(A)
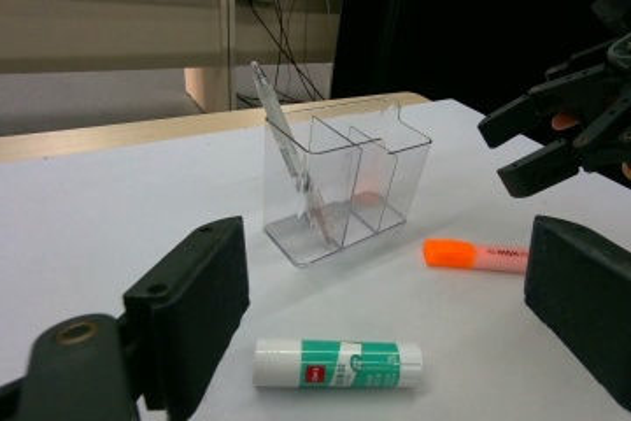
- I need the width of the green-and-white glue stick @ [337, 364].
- 0.026 m
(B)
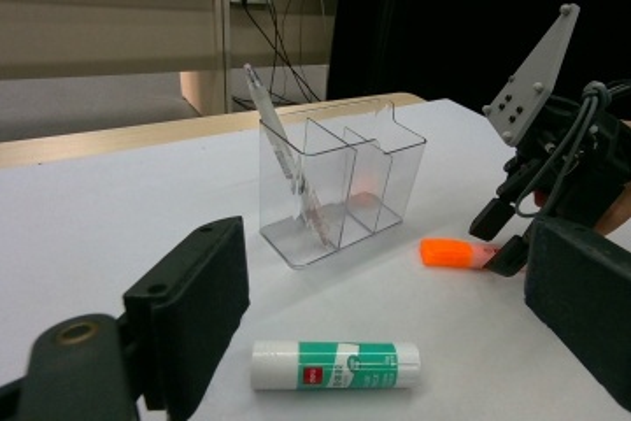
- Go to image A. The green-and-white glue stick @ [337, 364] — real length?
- 0.094 m
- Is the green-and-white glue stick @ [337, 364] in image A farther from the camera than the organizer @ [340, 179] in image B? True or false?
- False
